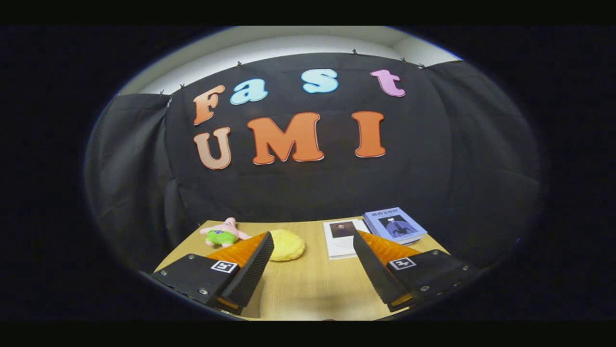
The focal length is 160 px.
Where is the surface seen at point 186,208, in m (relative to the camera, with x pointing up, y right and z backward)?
(-0.249, -0.939, -0.880)

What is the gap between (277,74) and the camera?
647 mm

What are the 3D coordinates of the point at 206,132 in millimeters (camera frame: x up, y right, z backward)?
(317, -622, -738)

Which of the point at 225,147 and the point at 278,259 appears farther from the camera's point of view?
the point at 225,147

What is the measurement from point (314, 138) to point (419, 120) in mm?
627

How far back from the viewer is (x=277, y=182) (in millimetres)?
813

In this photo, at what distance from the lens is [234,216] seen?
2.899 ft

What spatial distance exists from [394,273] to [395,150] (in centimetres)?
82.3

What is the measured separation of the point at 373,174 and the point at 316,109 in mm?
479

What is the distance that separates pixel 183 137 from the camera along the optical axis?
2.415ft

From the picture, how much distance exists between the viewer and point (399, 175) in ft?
2.574

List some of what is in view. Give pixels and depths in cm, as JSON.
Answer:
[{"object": "counter", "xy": [308, 284], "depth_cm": 37.5}, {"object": "pink plush toy", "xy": [223, 232], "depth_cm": 54.2}, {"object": "white booklet", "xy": [340, 238], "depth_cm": 58.7}, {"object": "blue book", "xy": [394, 225], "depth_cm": 53.8}, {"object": "yellow soft cushion", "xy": [287, 244], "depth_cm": 47.1}]

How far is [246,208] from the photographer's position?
0.864 meters

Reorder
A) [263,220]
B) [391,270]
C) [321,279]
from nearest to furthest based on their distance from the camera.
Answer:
[391,270], [321,279], [263,220]

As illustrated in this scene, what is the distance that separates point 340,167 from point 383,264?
71.7cm

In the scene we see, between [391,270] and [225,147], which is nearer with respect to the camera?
[391,270]

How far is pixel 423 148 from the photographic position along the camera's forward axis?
2.411 feet

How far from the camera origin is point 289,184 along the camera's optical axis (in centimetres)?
81.3
